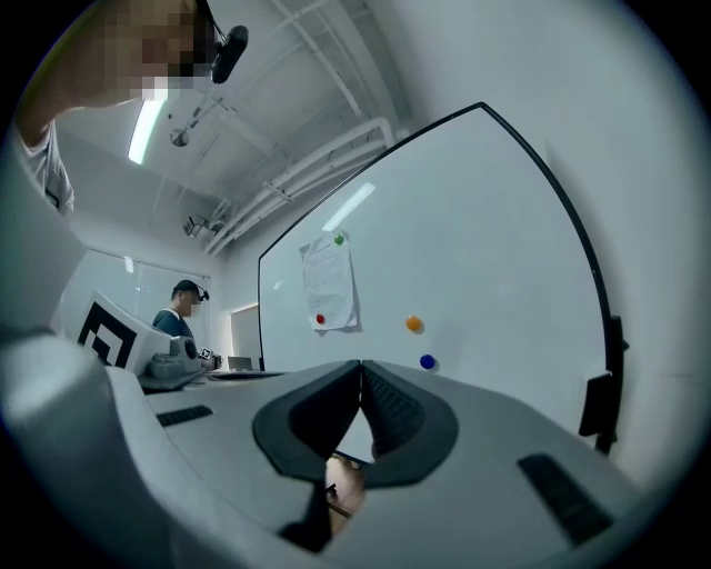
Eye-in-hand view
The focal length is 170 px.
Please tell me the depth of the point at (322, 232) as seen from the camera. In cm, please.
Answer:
55.2 centimeters
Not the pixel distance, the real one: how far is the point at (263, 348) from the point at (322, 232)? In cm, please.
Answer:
66.0 centimeters
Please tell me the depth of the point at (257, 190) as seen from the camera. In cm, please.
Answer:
233.8 centimeters
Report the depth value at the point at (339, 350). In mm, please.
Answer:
447 millimeters
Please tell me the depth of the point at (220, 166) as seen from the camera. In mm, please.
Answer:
1818 millimeters
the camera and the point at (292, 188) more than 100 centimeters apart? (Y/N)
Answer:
Y
